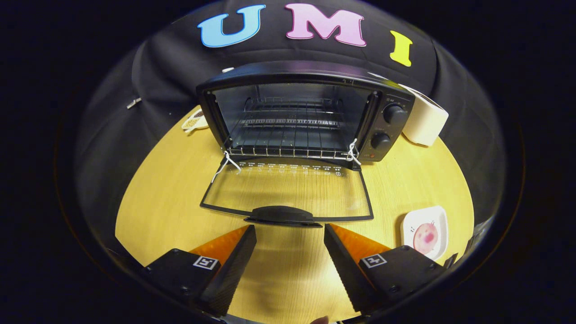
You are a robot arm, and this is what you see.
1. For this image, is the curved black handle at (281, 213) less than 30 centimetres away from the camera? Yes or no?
Yes.
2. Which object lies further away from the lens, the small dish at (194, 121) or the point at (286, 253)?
The small dish at (194, 121).
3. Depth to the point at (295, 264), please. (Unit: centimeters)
About 17.8 centimetres.
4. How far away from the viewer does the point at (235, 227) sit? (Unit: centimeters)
About 22.2 centimetres.
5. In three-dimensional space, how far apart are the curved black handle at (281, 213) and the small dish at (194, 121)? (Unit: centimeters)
About 52.8 centimetres.
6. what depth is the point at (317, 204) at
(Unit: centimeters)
About 24.4 centimetres.
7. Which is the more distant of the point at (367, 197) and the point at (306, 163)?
The point at (306, 163).
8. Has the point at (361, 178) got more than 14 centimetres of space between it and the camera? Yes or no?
Yes.
